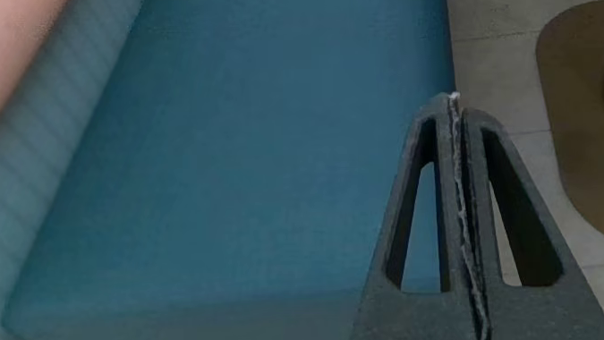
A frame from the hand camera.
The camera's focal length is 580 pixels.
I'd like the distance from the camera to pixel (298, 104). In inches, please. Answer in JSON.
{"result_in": 29.2}
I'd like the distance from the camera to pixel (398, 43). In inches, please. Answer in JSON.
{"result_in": 30.1}
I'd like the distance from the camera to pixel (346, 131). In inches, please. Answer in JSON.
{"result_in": 27.2}
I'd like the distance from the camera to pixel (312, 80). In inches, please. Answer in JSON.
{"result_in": 30.0}
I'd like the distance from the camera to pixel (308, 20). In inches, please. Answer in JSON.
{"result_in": 33.5}
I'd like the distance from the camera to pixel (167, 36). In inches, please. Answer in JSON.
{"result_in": 36.0}
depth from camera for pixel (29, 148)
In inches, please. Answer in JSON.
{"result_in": 28.8}
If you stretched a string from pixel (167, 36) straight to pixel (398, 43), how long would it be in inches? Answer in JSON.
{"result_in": 14.2}
